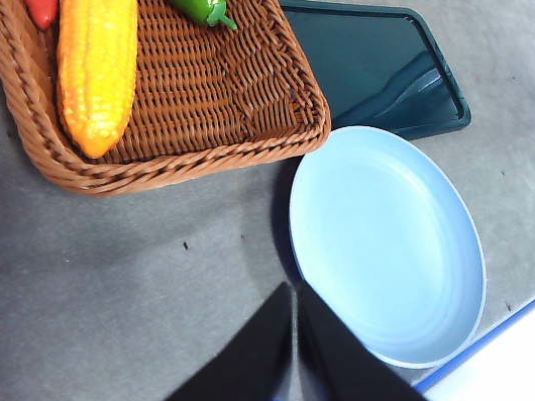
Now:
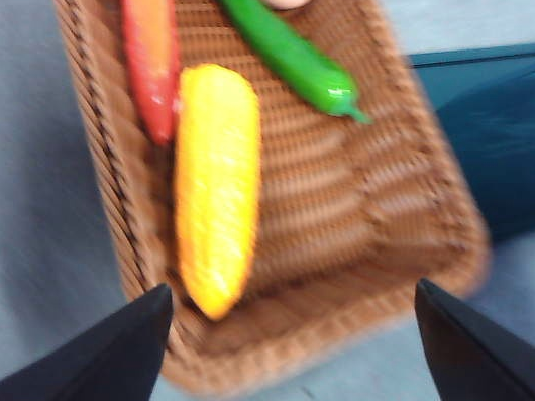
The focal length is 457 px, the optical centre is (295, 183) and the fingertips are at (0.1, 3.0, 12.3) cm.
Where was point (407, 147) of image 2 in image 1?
[273, 50]
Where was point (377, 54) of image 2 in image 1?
out of view
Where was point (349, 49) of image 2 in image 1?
out of view
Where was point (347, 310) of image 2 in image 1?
[220, 152]
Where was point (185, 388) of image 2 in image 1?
[68, 185]
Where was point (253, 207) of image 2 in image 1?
[131, 68]
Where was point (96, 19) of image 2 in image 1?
out of view
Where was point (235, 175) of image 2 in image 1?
[114, 38]
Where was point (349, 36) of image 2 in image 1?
out of view
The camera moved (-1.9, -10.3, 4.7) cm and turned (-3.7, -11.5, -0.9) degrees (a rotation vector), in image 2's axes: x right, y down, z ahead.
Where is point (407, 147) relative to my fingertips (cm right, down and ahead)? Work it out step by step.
Match in image 1: (273, 50)
Lens distortion: small
Without the rotation = (273, 50) rotated by (3.7, 11.5, 0.9) degrees = (368, 16)
Shift in y = 16 - 147 = -131 px
Pixels from centre = 16 - 183 = -167 px
Depth = (focal length × move down - pixels from centre × move ahead) / shift = (457 × (-10.3) - (-167) × 4.7) / (-131) = (-4707.1 - (-784.9)) / (-131) = -3922.2 / (-131) = 29.9 cm
Right of the camera = (x - centre x) × depth / focal length = (407 - 295) × 29.9 / 457 = 7.3 cm
Down from the camera = (y - centre y) × depth / focal length = (147 - 183) × 29.9 / 457 = -2.4 cm
From the fingertips = (right, down, depth) - fingertips = (7.3, -2.4, 29.9) - (0.1, 3.0, 12.3) = (7.2, -5.4, 17.6) cm
Between the fingers? no
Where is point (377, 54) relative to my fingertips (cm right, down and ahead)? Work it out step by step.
Match in image 1: out of view, so can't triangulate
Estimated depth ≈ 30.9 cm
Right of the camera = (x - centre x) × depth / focal length = (377 - 295) × 30.9 / 457 = 5.5 cm
Down from the camera = (y - centre y) × depth / focal length = (54 - 183) × 30.9 / 457 = -8.7 cm
From the fingertips = (right, down, depth) - fingertips = (5.5, -8.7, 30.9) - (0.1, 3.0, 12.3) = (5.4, -11.7, 18.6) cm
Between the fingers? no
